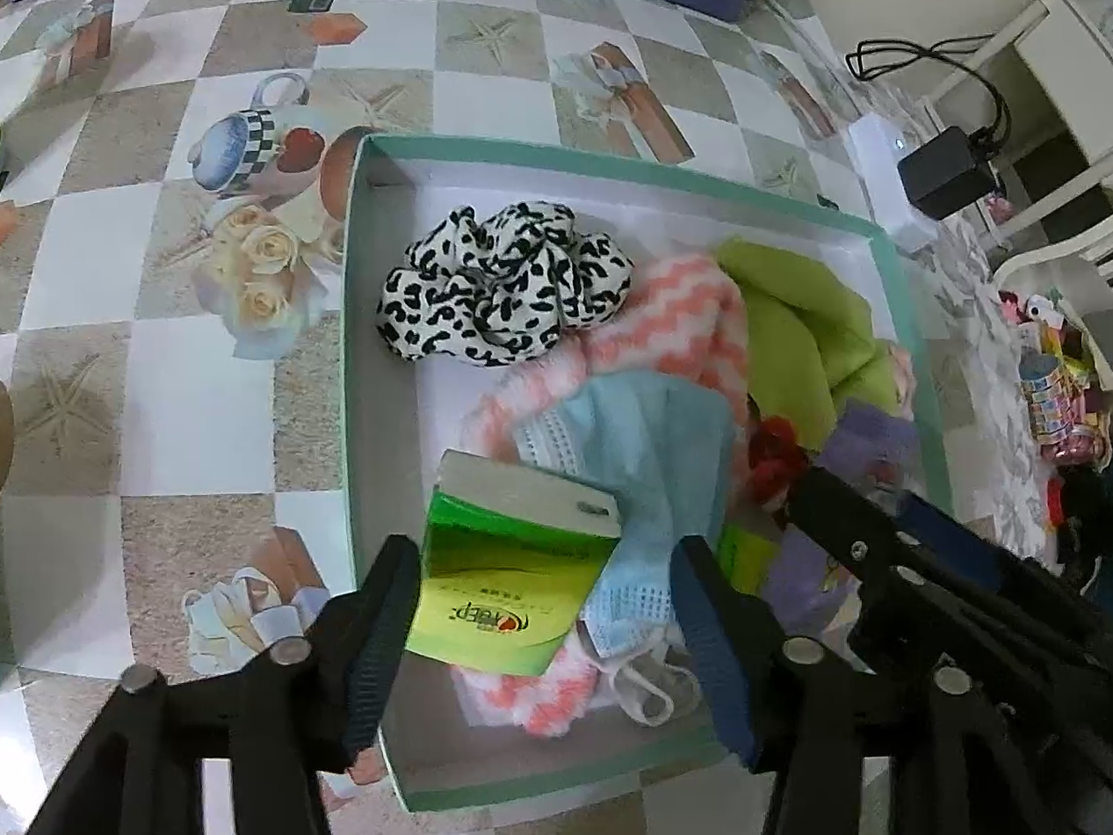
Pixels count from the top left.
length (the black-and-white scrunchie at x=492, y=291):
8.6 cm.
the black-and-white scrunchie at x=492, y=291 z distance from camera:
17.0 cm.
